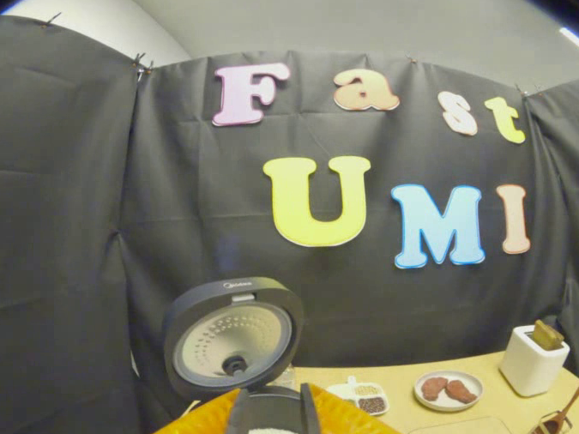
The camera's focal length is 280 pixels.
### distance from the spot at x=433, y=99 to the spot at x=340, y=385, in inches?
50.3 inches

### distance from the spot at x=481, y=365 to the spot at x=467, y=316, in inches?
10.4 inches

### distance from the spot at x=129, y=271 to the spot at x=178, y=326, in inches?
28.0 inches

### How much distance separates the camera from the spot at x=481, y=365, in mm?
655 millimeters

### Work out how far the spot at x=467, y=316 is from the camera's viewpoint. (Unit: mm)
881 millimeters

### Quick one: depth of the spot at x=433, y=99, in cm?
96.0 centimeters

